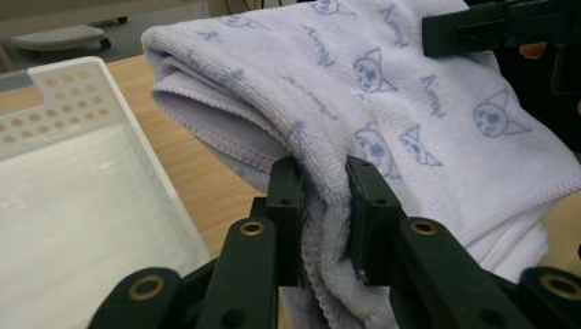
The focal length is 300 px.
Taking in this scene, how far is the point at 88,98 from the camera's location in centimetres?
32.7

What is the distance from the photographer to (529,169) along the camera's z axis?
0.162 metres

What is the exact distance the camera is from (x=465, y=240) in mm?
132

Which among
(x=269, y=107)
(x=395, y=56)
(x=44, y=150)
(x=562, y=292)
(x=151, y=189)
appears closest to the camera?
(x=562, y=292)

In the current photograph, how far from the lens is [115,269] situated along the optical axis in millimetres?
241

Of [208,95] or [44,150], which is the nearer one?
[208,95]

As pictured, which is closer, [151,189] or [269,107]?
[269,107]

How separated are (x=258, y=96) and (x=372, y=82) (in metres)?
0.092

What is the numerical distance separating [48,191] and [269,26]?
28.3 centimetres

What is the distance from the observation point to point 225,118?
0.397 feet

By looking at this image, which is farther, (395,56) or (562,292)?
(395,56)

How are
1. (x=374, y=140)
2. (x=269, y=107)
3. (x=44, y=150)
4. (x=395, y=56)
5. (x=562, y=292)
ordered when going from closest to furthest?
(x=562, y=292)
(x=269, y=107)
(x=374, y=140)
(x=395, y=56)
(x=44, y=150)

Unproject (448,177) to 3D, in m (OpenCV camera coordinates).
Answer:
(0.080, 0.006, 0.151)

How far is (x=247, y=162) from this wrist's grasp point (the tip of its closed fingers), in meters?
0.030

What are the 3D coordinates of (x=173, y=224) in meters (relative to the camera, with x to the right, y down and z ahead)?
(-0.106, 0.053, 0.267)

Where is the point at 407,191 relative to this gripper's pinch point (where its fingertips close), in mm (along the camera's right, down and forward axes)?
(41, 4, 15)

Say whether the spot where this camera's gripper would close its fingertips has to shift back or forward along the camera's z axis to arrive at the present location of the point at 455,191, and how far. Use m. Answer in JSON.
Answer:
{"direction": "forward", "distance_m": 0.034}

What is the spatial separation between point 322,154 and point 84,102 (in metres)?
0.341

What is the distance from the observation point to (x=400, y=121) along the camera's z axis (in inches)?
6.22

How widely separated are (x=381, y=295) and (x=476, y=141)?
12.0 cm

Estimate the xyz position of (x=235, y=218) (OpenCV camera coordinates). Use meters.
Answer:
(-0.052, 0.051, 0.279)

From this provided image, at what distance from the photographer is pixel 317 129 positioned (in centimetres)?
9.4

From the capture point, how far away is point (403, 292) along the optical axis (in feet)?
0.234

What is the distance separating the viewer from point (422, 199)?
0.133m

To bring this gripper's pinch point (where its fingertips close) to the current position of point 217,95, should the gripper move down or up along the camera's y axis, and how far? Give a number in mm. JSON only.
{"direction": "up", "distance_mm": 32}

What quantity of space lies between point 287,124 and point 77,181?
300 mm
